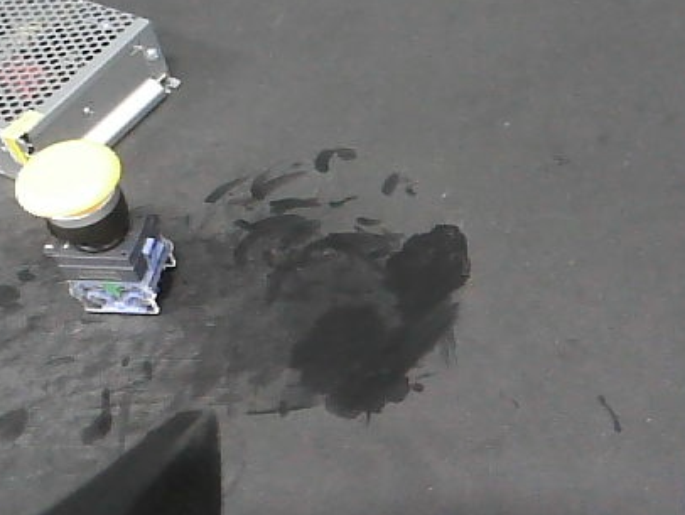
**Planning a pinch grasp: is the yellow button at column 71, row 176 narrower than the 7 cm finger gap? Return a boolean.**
true

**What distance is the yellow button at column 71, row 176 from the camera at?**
32.2 cm

